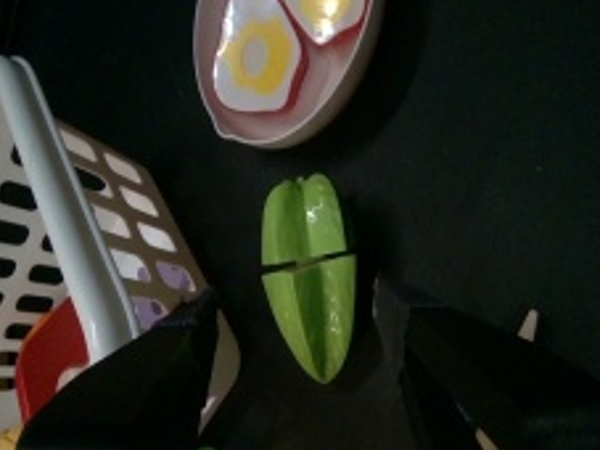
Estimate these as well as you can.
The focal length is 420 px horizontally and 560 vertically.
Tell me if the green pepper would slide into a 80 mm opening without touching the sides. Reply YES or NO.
YES
